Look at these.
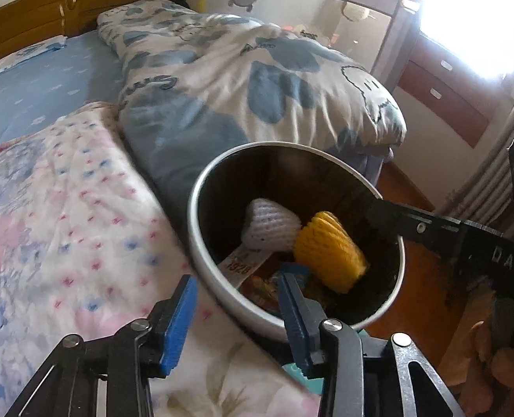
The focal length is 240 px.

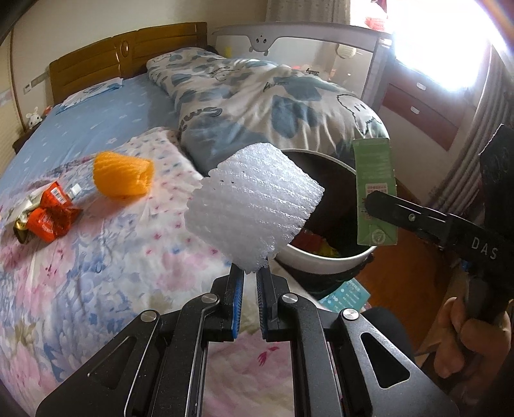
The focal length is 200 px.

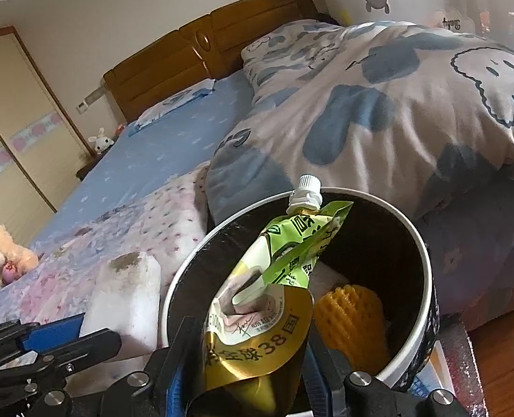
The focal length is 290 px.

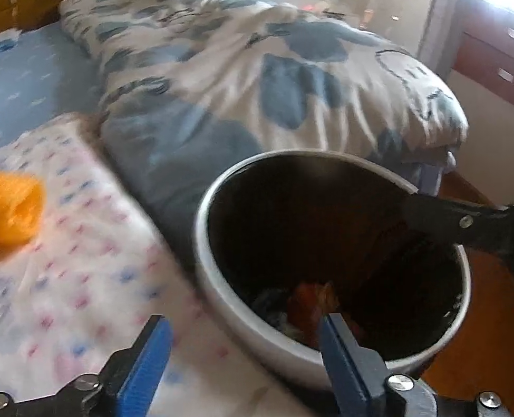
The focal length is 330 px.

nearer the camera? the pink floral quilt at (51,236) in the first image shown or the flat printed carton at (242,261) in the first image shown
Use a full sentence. Between the pink floral quilt at (51,236) in the first image shown and the flat printed carton at (242,261) in the first image shown, the one more in the foreground is the pink floral quilt.
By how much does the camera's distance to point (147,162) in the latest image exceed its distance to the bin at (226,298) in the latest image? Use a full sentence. The depth of point (147,162) in the latest image exceeds that of the bin at (226,298) in the latest image by 5.2 inches.
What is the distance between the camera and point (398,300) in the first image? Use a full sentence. From where the picture was taken, point (398,300) in the first image is about 35.1 inches away.
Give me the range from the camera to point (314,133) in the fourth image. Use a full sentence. From where the picture was taken, point (314,133) in the fourth image is about 13.2 inches away.
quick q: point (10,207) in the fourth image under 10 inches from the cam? Yes.
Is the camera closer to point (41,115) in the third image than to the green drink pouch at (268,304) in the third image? No.
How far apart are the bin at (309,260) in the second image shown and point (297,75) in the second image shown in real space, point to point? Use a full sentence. The estimated distance from point (297,75) in the second image shown to the bin at (309,260) in the second image shown is 26.2 inches.
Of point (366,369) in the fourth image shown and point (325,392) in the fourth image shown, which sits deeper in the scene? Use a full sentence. Of point (366,369) in the fourth image shown and point (325,392) in the fourth image shown, the one sitting further away is point (325,392) in the fourth image shown.
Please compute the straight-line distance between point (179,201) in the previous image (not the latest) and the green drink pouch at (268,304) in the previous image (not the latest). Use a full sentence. Measured in 3D, the distance from point (179,201) in the previous image (not the latest) to the green drink pouch at (268,304) in the previous image (not the latest) is 12.8 inches.
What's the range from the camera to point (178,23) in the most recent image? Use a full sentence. Point (178,23) in the most recent image sits 32.6 inches from the camera.
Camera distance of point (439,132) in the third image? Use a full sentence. Along the camera's viewing axis, point (439,132) in the third image is 10.1 inches out.
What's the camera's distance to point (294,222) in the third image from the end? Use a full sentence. The camera is separated from point (294,222) in the third image from the end by 3.6 inches.
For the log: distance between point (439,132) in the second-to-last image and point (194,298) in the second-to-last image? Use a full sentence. Measured point to point, point (439,132) in the second-to-last image and point (194,298) in the second-to-last image are 11.7 inches apart.
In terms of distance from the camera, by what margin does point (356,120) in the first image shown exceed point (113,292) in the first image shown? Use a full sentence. Along the viewing axis, point (356,120) in the first image shown lies beyond point (113,292) in the first image shown by 9.0 inches.
